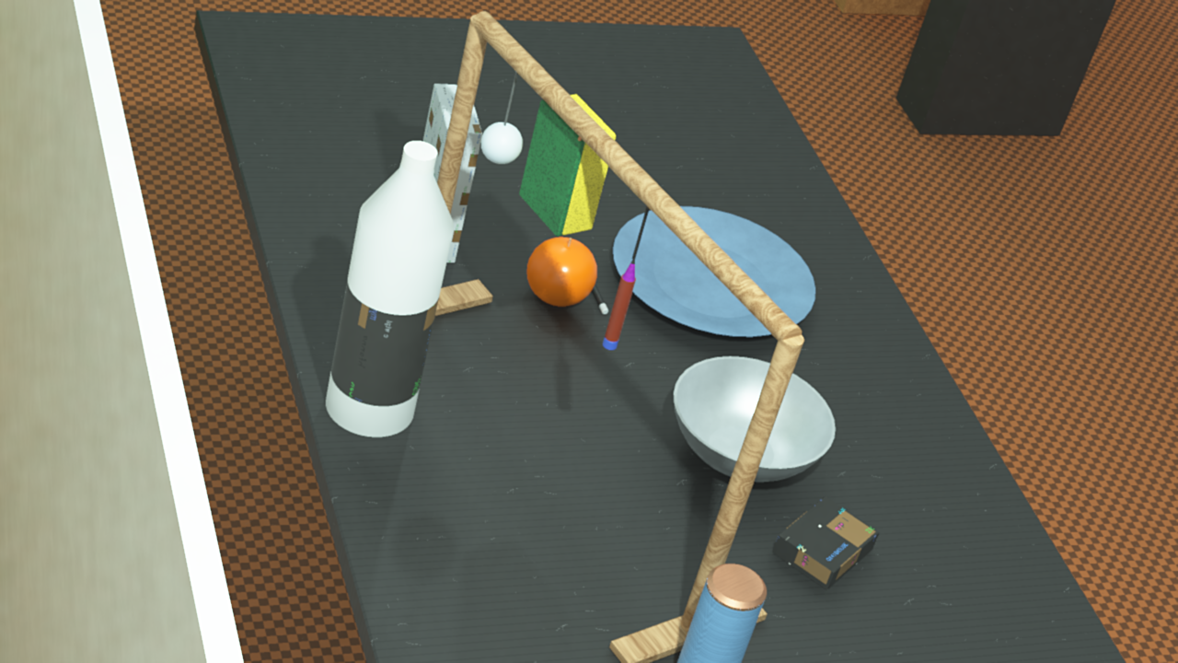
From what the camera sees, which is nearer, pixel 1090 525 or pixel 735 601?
pixel 735 601

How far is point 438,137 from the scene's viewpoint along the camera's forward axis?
7.388ft

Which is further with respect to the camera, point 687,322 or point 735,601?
point 687,322

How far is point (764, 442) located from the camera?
1805 mm

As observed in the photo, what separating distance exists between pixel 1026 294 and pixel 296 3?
1.429 m

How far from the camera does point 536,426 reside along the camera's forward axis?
2.145m

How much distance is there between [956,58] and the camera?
12.954ft

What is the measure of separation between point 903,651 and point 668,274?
1.855ft

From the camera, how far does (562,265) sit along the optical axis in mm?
2260

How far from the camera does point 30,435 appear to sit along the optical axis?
211.7cm

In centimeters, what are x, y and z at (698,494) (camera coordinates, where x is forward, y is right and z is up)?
(211.8, 10.8, -16.1)

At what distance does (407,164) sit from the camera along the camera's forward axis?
192.1cm

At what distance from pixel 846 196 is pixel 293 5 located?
3.529 feet

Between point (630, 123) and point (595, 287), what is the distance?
357mm

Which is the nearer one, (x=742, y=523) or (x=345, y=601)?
(x=742, y=523)

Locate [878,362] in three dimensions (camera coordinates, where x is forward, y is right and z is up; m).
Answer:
(2.350, 0.319, -0.034)

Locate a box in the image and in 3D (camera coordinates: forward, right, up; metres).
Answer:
[825, 542], at (2.064, 0.229, -0.205)

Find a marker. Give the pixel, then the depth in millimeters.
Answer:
(619, 308), 1934 millimeters

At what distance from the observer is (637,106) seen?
8.713ft
